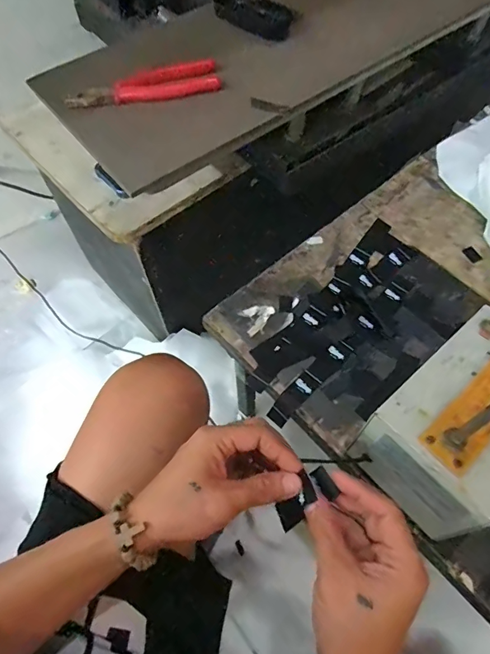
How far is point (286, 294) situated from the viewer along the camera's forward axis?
1.881ft

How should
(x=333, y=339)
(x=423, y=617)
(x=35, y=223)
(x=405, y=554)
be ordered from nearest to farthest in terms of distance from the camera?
(x=405, y=554)
(x=333, y=339)
(x=423, y=617)
(x=35, y=223)

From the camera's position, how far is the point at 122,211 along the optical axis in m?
0.612

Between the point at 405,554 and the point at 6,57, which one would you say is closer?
the point at 405,554

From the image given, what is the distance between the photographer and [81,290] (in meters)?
1.015

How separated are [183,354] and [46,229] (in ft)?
2.024

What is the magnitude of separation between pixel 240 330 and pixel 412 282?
9.82 inches

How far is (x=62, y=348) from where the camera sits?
3.102 ft

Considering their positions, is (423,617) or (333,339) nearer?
(333,339)

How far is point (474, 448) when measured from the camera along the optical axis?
34.0 centimetres

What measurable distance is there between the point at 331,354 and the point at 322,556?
10.55 inches

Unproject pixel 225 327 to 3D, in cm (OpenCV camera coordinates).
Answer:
(-2.5, 0.1, 54.4)

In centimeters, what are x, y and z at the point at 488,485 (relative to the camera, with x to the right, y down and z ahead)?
(18.7, 12.2, 32.8)

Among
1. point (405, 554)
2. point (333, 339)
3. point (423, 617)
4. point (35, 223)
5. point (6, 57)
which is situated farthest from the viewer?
point (35, 223)

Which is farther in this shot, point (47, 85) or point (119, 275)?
point (119, 275)

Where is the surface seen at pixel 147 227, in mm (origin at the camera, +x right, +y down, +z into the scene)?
(-136, -140, 599)

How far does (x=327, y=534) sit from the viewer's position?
30.4cm

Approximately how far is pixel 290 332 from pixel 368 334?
0.323 feet

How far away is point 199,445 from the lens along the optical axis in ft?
1.070

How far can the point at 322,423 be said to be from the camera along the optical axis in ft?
1.591

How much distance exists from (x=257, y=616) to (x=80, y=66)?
0.888 metres

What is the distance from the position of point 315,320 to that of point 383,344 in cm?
9.0

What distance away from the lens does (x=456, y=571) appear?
1.334 feet
